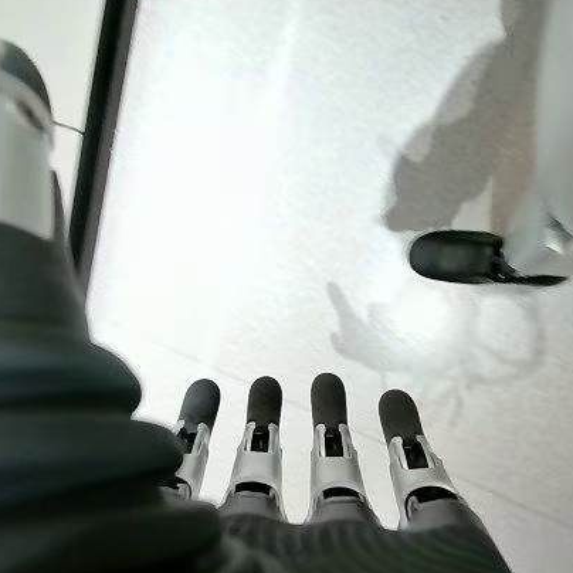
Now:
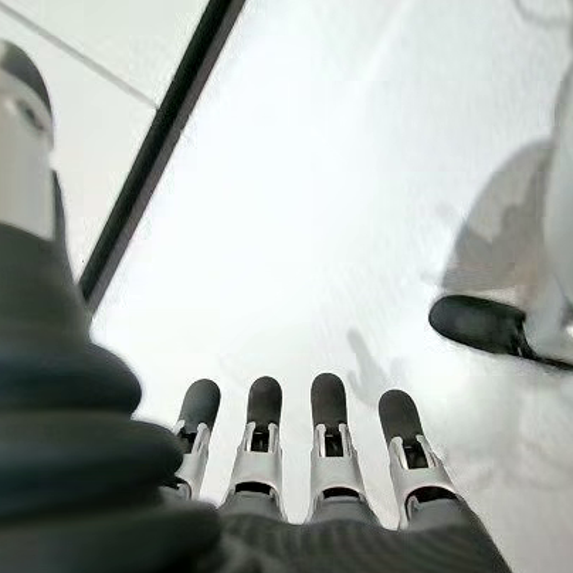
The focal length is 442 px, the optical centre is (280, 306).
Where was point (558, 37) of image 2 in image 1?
out of view
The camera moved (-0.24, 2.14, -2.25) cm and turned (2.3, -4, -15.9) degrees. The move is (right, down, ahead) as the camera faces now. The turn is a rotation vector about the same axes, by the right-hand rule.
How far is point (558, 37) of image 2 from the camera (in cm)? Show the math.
Match in image 1: out of view, so can't triangulate
Depth ≈ 55.0 cm
